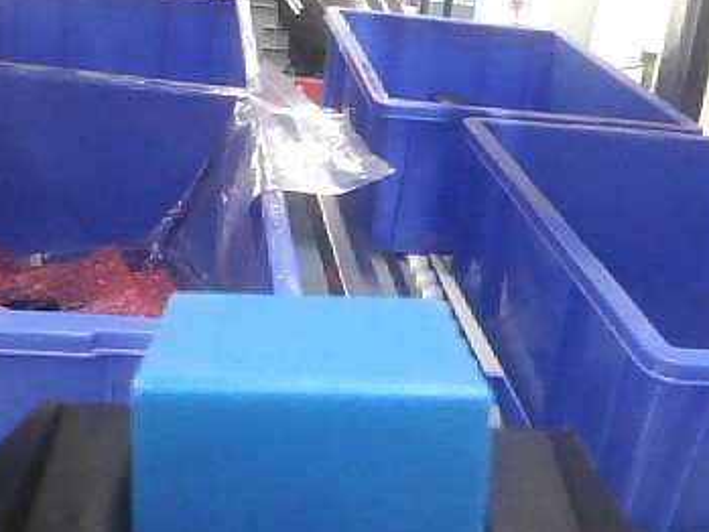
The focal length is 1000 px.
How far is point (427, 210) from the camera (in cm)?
105.6
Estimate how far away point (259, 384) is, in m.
0.09
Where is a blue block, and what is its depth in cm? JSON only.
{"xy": [311, 478], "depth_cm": 9.2}
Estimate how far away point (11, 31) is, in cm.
136.0
